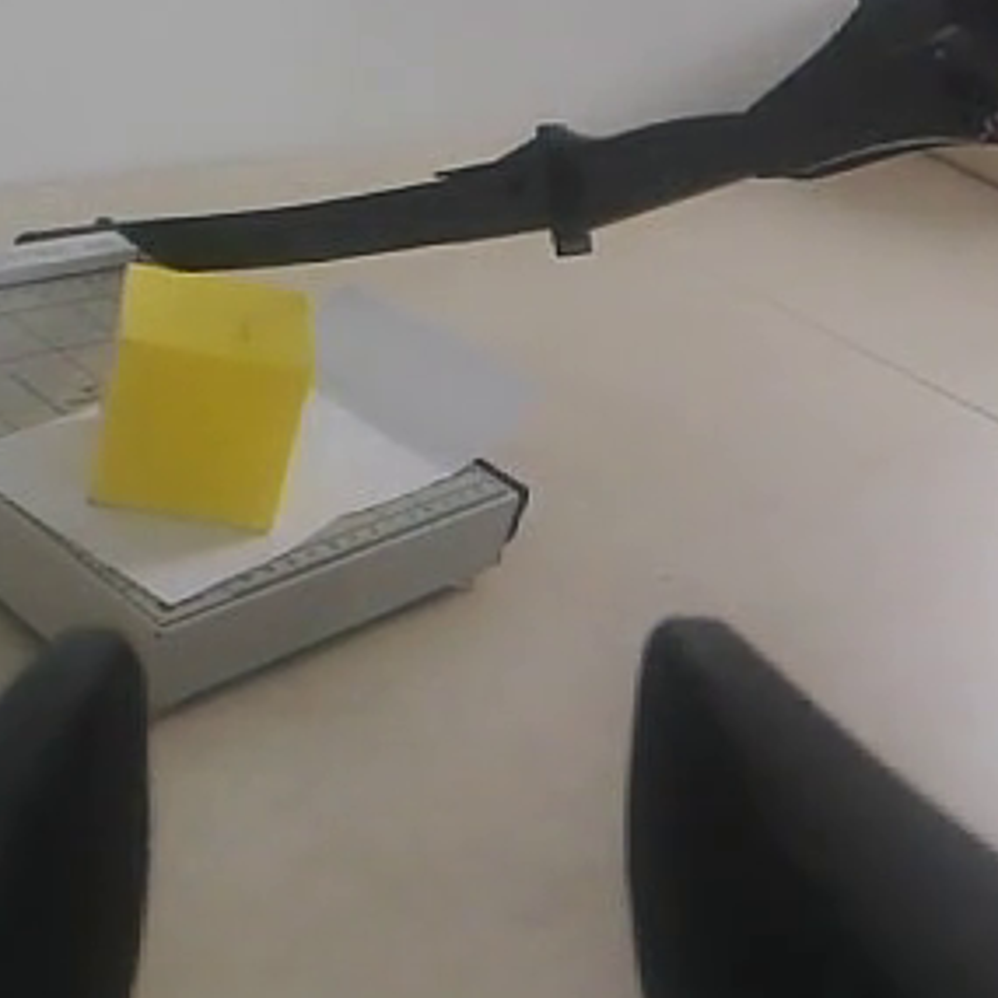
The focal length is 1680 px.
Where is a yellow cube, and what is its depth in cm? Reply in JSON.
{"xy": [208, 393], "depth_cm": 52.1}
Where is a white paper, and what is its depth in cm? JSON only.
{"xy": [348, 467], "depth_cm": 59.7}
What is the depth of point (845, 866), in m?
0.08
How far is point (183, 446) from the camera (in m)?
0.53
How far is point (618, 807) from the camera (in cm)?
52.9
